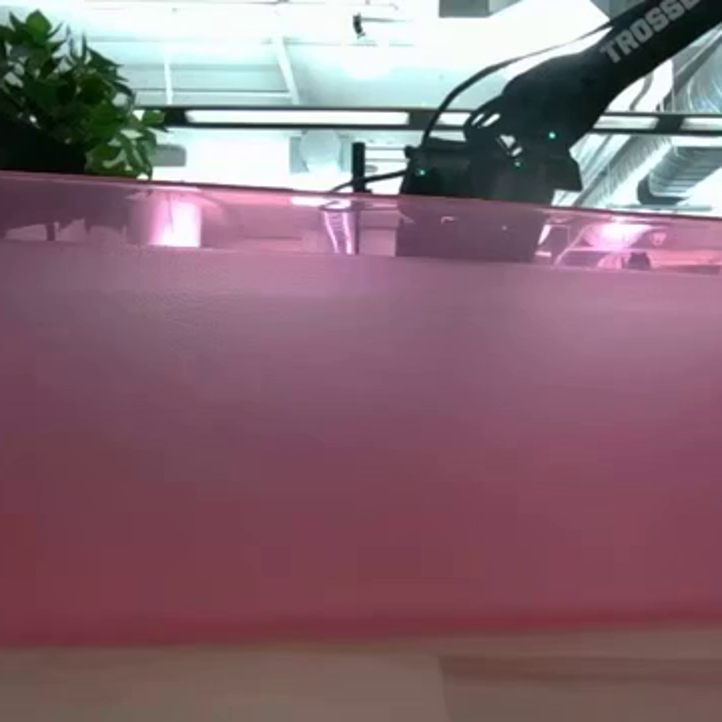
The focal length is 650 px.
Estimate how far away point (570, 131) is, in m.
0.555
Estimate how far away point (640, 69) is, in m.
0.531
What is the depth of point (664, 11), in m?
0.504
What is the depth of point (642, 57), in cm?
51.6
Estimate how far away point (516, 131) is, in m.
0.545
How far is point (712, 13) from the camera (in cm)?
50.4
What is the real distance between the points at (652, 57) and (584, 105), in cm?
6.3
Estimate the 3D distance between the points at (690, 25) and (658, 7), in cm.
2.8
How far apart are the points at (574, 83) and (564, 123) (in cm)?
3.1
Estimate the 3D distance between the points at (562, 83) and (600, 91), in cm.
3.3
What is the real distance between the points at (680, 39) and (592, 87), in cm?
7.7
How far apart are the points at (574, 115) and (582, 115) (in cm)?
1.1
